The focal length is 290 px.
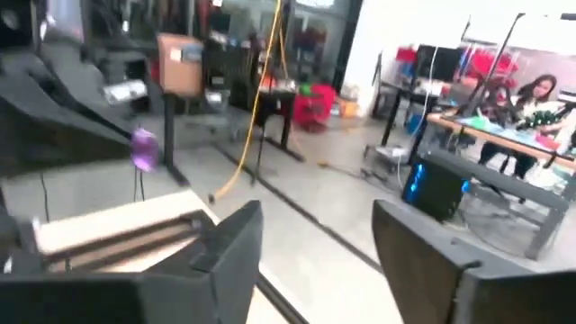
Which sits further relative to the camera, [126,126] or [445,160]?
[445,160]

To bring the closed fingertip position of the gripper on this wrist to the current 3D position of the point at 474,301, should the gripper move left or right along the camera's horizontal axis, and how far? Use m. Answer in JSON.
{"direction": "right", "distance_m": 0.023}

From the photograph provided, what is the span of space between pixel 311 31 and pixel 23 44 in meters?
4.92

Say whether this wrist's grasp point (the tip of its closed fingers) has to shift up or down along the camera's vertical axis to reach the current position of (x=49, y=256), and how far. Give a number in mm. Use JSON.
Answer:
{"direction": "down", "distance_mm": 155}

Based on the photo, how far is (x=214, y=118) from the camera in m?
3.73

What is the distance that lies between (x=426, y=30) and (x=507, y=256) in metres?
3.76

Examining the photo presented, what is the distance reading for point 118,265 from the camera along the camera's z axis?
1.826 feet

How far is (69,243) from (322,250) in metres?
1.64

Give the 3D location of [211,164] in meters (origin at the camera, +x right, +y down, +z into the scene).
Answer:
(-0.807, 0.028, 2.871)

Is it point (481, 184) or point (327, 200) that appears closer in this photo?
point (327, 200)

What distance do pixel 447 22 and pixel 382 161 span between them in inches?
105.50

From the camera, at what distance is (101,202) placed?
2017 mm

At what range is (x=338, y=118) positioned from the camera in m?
5.33

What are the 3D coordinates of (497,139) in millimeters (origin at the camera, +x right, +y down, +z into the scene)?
(1728, -182, 2454)

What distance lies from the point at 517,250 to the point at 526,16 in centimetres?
283.9

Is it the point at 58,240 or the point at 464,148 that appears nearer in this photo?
the point at 58,240

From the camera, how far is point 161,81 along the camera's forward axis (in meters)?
2.14

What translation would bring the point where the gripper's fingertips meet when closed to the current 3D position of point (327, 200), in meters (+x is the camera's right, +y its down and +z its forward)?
(0.293, 0.335, 2.547)

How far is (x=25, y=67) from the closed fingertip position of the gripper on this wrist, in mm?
210

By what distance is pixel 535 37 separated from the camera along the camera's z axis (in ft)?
11.29

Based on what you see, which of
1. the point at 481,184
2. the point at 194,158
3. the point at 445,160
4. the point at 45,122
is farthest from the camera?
the point at 481,184

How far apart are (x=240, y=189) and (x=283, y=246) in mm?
753

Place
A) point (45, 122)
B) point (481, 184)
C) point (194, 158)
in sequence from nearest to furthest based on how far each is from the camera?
1. point (45, 122)
2. point (194, 158)
3. point (481, 184)

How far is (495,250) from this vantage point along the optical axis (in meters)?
2.41

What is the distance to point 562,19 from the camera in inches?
127.57

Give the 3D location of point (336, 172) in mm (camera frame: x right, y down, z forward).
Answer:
(472, 122, 3253)

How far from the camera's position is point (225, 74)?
7.255ft
